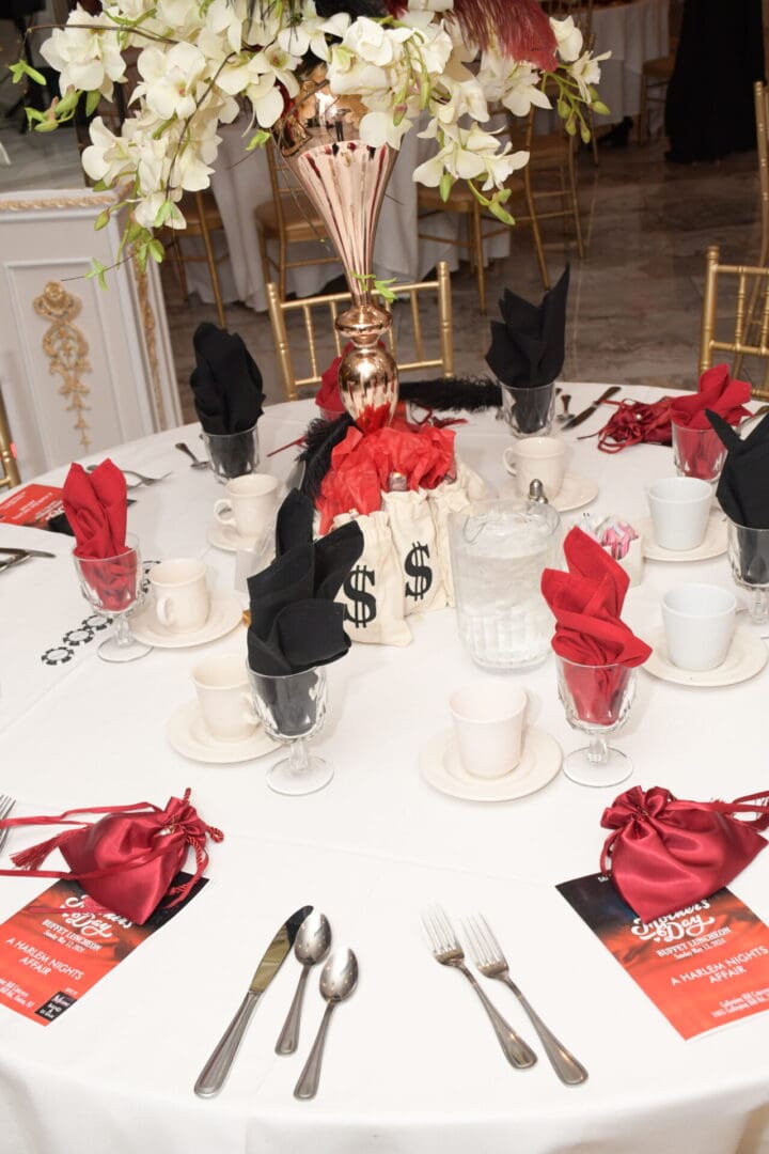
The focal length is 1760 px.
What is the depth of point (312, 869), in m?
1.657
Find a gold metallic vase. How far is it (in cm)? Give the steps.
Location: (349, 231)
Edge pixels: (318, 65), (380, 424)
Apparent size = sqrt((380 - 318)**2 + (424 - 65)**2) = 364 px
True size ~ 43.8 cm
Distance = focal length * true size / apparent size = 1760 * 43.8 / 364 = 211.8 cm
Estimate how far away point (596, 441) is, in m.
2.547
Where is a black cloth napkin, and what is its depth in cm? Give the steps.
Location: (301, 593)
Edge pixels: (283, 674), (310, 501)
Apparent size = sqrt((310 - 283)**2 + (674 - 501)**2) = 175 px
True size ~ 17.2 cm
Distance = focal length * true size / apparent size = 1760 * 17.2 / 175 = 173.0 cm
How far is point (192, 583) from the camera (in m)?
2.047
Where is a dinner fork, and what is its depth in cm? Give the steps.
Location: (457, 962)
Edge pixels: (425, 910), (527, 1067)
Apparent size = sqrt((527 - 425)**2 + (1067 - 910)**2) = 187 px
True size ~ 16.4 cm
Distance = focal length * true size / apparent size = 1760 * 16.4 / 187 = 154.4 cm
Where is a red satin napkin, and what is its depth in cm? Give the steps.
Location: (593, 626)
Edge pixels: (579, 530), (607, 723)
Apparent size = sqrt((607 - 579)**2 + (723 - 530)**2) = 195 px
True size ~ 19.0 cm
Distance = focal length * true size / apparent size = 1760 * 19.0 / 195 = 171.5 cm
